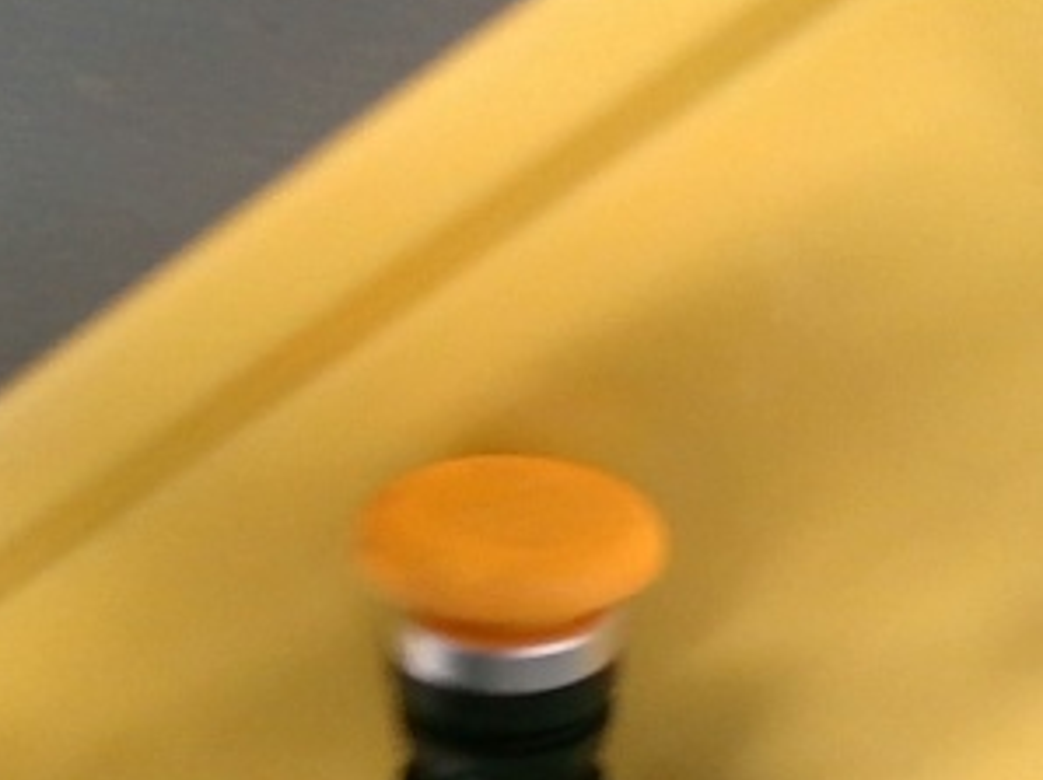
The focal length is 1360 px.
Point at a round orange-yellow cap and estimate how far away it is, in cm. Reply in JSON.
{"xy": [509, 547], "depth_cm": 16.0}
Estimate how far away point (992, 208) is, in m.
0.177
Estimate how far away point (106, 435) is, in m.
0.157
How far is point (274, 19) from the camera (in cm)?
16.9
